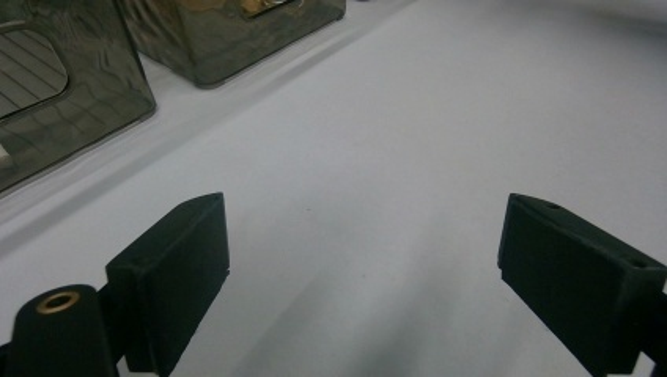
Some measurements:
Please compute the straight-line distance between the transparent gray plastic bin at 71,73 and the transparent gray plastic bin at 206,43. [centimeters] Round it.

7 cm

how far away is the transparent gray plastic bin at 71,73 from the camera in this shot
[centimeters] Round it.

15 cm

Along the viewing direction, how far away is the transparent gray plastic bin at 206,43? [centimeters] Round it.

19 cm

